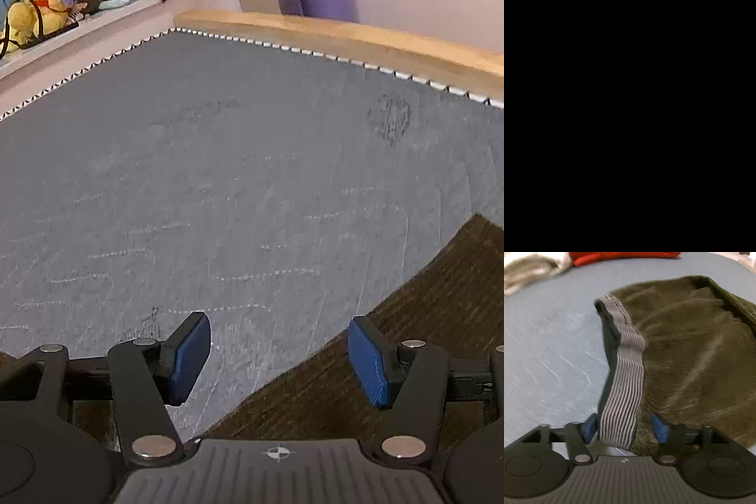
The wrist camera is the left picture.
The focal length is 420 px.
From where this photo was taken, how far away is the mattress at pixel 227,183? It's 45.3 centimeters away.
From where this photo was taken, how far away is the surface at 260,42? It's 79.4 centimeters away.
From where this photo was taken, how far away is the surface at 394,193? It's 36.7 centimeters away.
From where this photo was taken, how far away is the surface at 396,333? It's 26.0 centimeters away.
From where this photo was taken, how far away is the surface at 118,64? It's 100.4 centimeters away.
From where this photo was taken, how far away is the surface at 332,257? It's 33.5 centimeters away.
